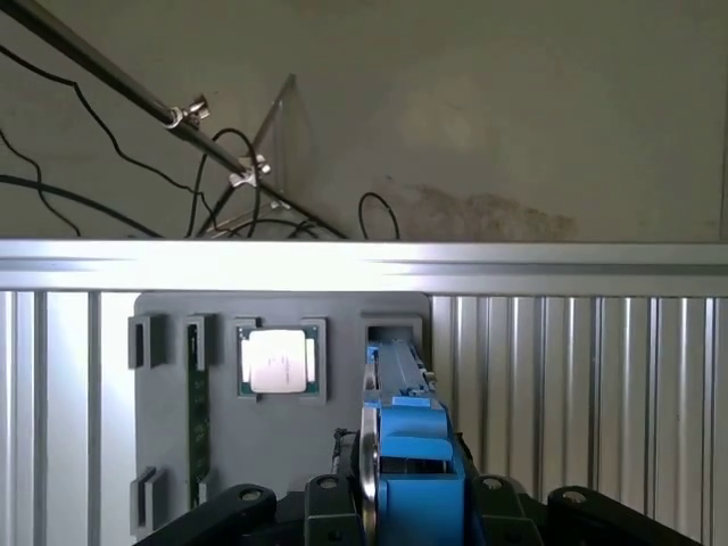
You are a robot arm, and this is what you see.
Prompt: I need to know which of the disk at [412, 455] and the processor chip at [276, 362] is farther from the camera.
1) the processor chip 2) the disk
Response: 1)

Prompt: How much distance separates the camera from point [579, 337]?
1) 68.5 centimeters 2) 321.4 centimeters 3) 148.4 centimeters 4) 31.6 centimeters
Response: 4)

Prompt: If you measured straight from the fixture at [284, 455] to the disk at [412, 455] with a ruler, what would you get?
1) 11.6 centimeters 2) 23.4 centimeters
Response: 2)

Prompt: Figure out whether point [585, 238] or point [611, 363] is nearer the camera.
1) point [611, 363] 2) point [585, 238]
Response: 1)

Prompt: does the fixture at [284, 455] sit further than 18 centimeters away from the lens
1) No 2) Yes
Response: 2)

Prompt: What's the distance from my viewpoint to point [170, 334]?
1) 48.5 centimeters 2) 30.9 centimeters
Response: 2)

